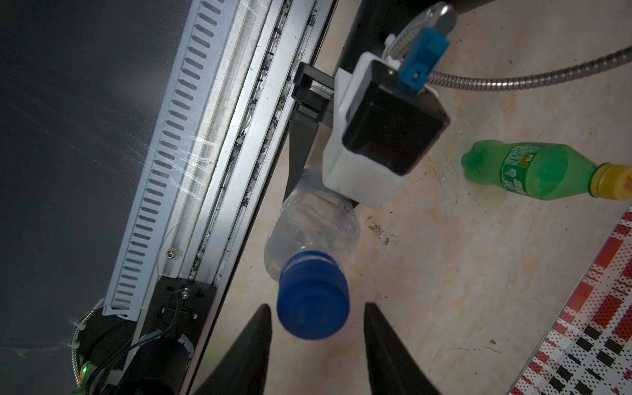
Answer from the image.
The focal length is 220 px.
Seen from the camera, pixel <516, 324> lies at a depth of 0.48 m.
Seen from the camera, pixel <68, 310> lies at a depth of 0.27 m.
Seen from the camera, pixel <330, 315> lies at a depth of 0.09 m.
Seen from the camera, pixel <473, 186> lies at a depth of 0.36 m.
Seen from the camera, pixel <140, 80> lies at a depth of 0.23 m.
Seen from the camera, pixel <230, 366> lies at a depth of 0.06 m.
